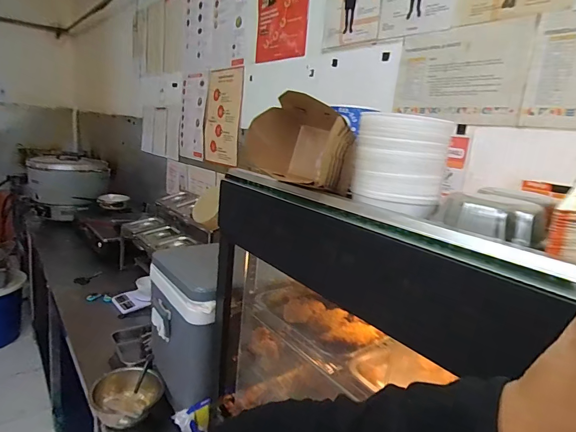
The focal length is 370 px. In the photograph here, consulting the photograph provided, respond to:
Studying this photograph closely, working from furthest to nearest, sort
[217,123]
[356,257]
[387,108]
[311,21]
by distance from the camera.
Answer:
1. [217,123]
2. [311,21]
3. [387,108]
4. [356,257]

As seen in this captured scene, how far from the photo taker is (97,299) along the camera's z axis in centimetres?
158.5

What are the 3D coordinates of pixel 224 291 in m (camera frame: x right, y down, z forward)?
(-0.132, 0.156, 0.766)

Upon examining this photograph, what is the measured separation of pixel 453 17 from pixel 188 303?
0.888m

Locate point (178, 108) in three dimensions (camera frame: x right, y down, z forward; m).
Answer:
(-0.614, -0.600, 2.075)

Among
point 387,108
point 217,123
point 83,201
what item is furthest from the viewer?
point 83,201

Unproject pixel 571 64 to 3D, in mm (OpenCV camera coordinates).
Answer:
(517, -277, 675)

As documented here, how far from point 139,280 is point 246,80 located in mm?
948

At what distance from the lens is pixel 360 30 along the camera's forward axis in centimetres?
105.4

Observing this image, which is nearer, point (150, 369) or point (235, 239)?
point (235, 239)

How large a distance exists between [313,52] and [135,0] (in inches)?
71.93

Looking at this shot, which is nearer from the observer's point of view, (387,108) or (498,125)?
(498,125)

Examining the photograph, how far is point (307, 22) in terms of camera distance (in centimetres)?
122.6

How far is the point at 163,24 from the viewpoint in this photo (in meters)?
2.133

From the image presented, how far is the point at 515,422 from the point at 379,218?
31.8 centimetres

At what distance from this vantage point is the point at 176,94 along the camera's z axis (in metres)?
2.062

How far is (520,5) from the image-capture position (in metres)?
0.736

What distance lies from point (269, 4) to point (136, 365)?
1.298 m

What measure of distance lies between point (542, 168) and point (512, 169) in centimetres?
5.2

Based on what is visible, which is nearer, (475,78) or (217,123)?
(475,78)

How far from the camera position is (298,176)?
0.639 metres

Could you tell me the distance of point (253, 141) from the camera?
565mm

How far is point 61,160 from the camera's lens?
2472 mm
